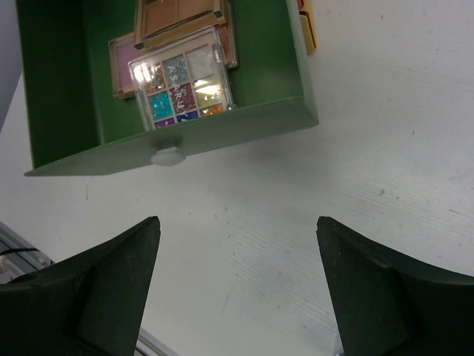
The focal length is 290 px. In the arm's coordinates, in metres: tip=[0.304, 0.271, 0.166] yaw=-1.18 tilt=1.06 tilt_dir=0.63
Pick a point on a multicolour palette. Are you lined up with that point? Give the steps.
Multicolour palette: at (181, 84)
Spot straight below the gripper: (303, 227)
Offset right in the picture ≈ -0.048 m
Offset up in the picture ≈ 0.096 m
Picture right, in the arm's axes = (cos(yaw), sin(yaw)) = (cos(-1.18), sin(-1.18)) = (0.381, -0.925)
Picture up, in the arm's axes = (-sin(yaw), cos(yaw)) = (0.925, 0.381)
Move = offset right × picture right + offset up × picture up = -0.048 × (0.381, -0.925) + 0.096 × (0.925, 0.381) = (0.071, 0.081) m
Goal = tip + move = (0.304, 0.271) + (0.071, 0.081) = (0.375, 0.352) m
Distance to move = √(0.071² + 0.081²) = 0.108 m
Lined up (within 0.02 m)? 0.108 ≥ 0.02, so no
